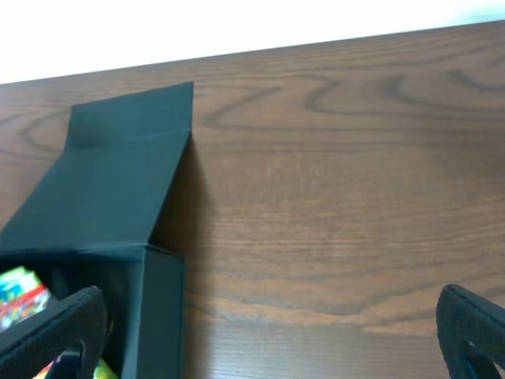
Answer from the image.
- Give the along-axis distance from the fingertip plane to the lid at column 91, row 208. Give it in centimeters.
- 26.1 cm from the fingertips.
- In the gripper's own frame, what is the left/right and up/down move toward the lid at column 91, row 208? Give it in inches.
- Move the gripper 7.7 in to the left and 4.2 in down.
